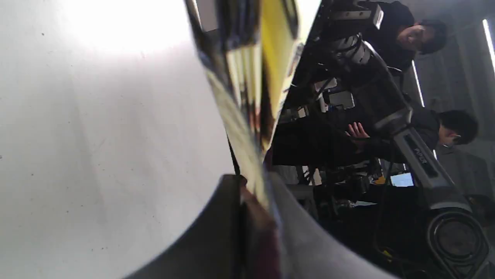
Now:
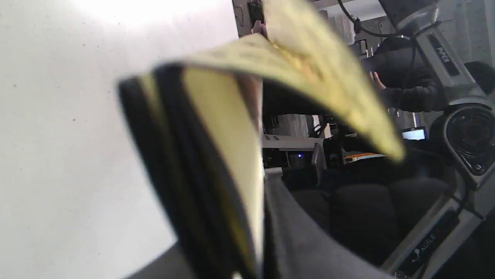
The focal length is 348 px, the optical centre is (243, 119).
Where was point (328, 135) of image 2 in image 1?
[318, 181]
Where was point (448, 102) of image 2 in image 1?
[430, 205]
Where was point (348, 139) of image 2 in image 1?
[337, 187]
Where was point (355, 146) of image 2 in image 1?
[344, 195]
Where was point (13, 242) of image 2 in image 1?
out of view
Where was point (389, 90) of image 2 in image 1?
[374, 140]
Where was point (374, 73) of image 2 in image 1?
[358, 123]
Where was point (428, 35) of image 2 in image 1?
[404, 136]
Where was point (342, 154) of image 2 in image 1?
[333, 203]
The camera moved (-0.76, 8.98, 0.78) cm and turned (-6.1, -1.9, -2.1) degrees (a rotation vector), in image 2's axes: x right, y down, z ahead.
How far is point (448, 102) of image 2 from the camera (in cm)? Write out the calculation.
Same point in image 1: (430, 205)
Lens distortion: small
Corrected for the turn = (430, 205) rotated by (6.1, 1.9, 2.1) degrees = (438, 175)
Disparity in y = 175 - 102 = 73 px
Pixels from centre = 175 - 119 = 56 px
Depth = (focal length * move down - pixels from centre * move ahead) / disparity = (348 * 8.98 - 56 * 0.78) / 73 = (3125.04 - 43.68) / 73 = 3081.36 / 73 = 42.2 cm
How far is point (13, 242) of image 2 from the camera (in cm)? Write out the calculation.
Same point in image 1: out of view, so can't triangulate
Depth by eye ≈ 18.2 cm
